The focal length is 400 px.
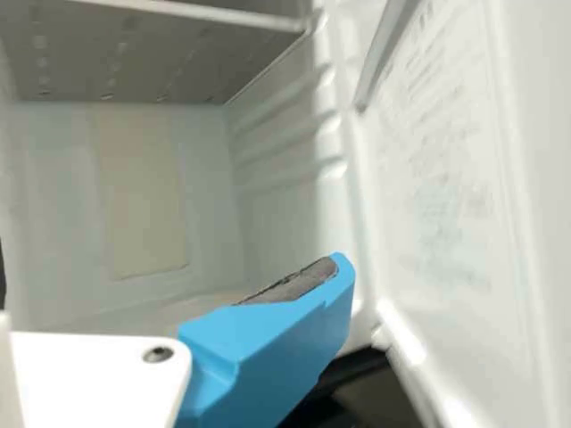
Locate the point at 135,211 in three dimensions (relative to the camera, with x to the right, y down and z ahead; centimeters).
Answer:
(-18.1, -0.2, 48.6)

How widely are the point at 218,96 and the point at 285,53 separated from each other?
0.139 metres

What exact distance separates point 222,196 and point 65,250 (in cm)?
19.3

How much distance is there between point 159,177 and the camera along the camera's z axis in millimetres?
498

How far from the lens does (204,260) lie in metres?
0.527

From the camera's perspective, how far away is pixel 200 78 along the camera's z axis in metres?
0.436

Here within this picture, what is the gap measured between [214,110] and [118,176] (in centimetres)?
15.0

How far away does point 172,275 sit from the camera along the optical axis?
508 millimetres

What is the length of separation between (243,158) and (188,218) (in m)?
0.105

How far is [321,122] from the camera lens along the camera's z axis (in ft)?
1.210

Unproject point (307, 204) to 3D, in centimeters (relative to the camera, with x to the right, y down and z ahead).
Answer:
(2.2, -0.9, 40.7)

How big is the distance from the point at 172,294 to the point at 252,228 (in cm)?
13.1

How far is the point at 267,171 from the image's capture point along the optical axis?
46.4 cm

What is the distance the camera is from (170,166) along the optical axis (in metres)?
0.505

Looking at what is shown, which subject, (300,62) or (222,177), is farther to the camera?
(222,177)

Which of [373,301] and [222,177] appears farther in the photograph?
[222,177]

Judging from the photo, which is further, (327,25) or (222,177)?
(222,177)

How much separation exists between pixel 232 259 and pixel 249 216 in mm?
68

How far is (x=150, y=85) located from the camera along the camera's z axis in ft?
1.434

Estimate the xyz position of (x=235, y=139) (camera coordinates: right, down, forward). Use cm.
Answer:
(-6.5, -9.6, 52.2)

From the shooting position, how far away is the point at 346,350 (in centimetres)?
35.1
